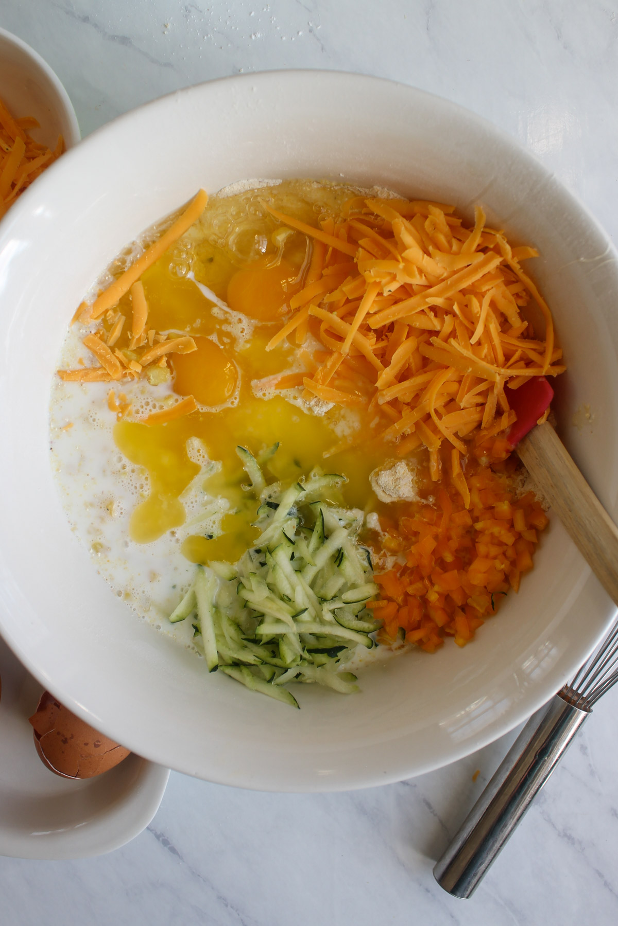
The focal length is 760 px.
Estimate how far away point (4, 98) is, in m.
0.408
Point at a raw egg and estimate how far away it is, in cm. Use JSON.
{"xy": [262, 290], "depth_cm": 37.9}
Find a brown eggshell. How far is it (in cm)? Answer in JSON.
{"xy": [71, 742], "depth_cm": 39.9}
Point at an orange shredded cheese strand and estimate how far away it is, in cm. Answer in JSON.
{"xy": [147, 259], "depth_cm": 37.1}
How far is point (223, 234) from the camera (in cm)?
38.2
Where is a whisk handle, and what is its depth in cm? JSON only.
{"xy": [508, 796], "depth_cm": 41.3}
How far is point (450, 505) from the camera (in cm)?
37.5
